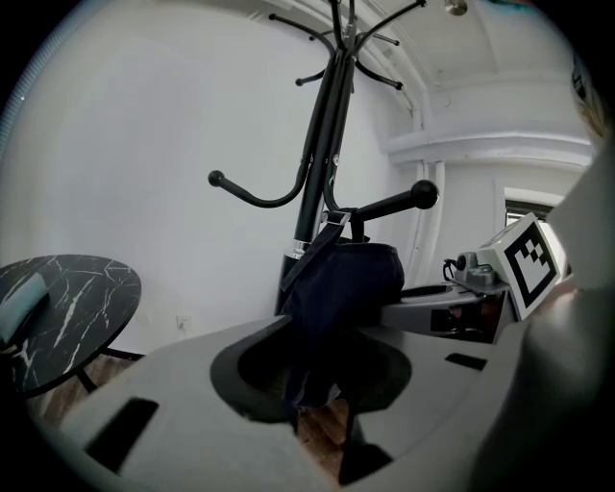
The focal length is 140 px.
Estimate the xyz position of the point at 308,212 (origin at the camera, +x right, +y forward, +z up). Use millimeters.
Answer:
(1, 180, 40)

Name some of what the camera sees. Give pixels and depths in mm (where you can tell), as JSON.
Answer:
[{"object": "dark navy bag", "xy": [341, 280]}, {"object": "low hook", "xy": [389, 203], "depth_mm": 114}]

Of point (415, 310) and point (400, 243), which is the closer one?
point (415, 310)

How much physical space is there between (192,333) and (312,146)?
3.514 ft

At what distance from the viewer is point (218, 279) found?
69.8 cm

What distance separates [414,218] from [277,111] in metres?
1.389

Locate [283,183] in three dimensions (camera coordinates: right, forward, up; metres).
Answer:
(-0.138, 0.791, 0.356)

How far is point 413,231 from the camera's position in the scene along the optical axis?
1174 mm

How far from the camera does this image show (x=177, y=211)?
536mm

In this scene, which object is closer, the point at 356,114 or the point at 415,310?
the point at 415,310

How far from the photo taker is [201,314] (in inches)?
26.31

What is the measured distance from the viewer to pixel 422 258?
1.102m

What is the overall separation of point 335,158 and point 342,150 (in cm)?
103.1

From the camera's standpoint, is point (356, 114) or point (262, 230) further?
point (356, 114)

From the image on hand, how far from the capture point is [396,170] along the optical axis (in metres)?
1.411

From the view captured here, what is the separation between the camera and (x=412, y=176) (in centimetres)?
132.5

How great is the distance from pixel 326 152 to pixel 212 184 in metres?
0.148

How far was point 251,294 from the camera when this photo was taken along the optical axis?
810 mm
